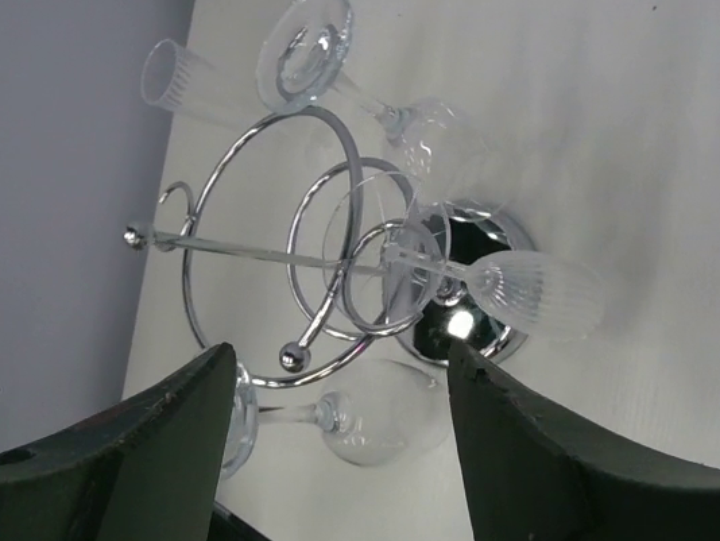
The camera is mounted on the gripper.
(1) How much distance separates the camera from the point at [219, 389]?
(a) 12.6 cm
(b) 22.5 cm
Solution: (a) 12.6 cm
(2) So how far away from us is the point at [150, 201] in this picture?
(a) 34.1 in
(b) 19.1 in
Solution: (a) 34.1 in
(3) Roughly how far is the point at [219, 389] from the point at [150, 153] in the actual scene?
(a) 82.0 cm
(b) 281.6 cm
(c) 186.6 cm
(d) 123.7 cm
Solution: (a) 82.0 cm
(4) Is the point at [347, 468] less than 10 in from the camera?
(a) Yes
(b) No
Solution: (b) No
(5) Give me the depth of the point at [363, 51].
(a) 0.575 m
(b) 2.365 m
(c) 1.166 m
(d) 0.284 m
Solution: (a) 0.575 m
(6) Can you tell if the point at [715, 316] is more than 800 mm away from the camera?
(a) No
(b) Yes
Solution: (a) No
